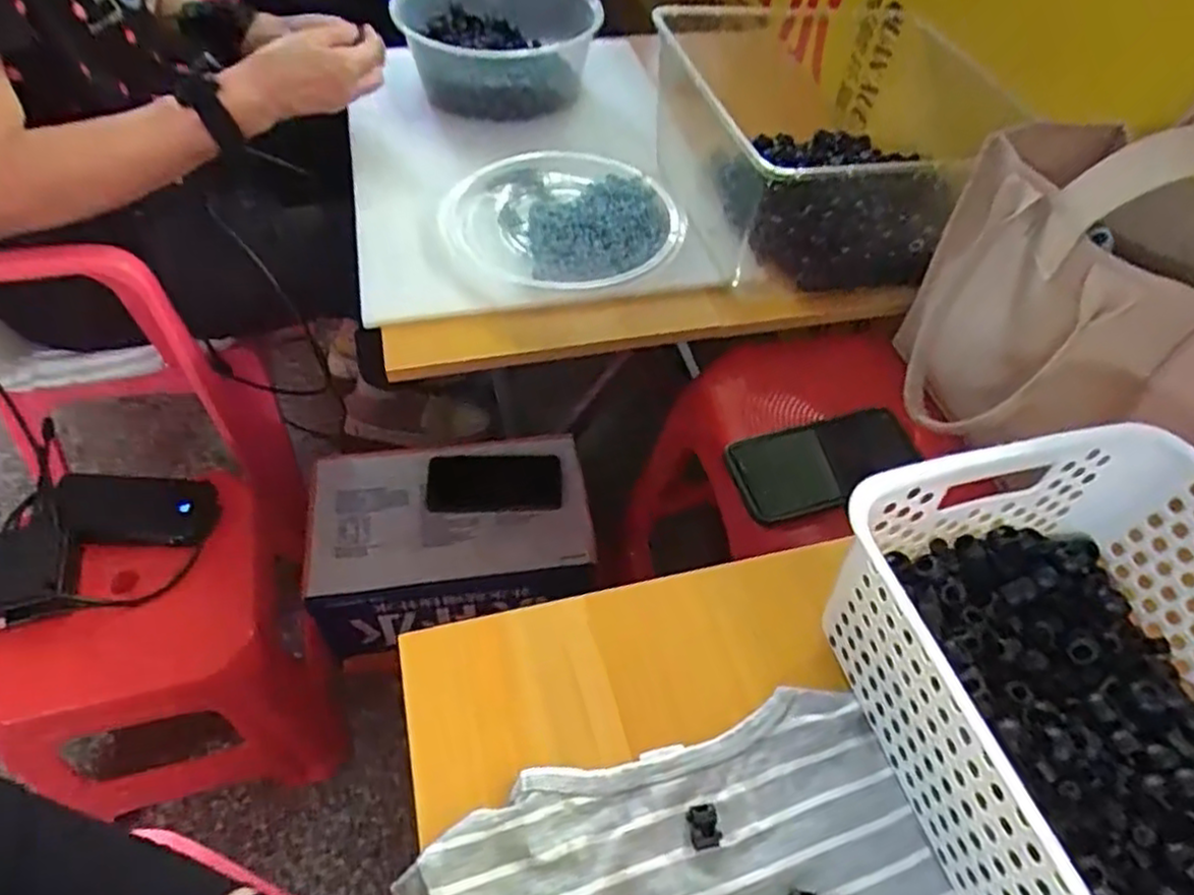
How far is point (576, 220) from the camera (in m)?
0.70
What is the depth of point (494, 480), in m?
0.90
